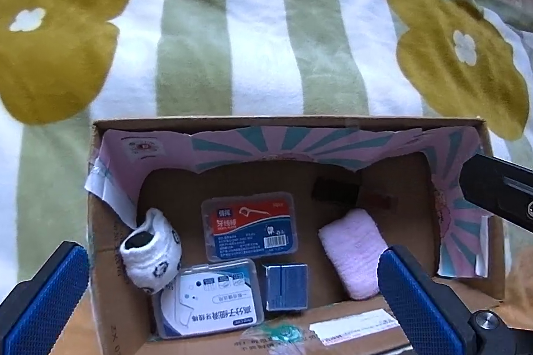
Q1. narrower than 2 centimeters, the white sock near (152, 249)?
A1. no

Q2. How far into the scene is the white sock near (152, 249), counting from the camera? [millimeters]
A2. 228

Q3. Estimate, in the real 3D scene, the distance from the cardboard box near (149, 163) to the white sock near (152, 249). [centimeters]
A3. 7.6

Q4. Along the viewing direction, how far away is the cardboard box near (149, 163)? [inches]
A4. 10.8

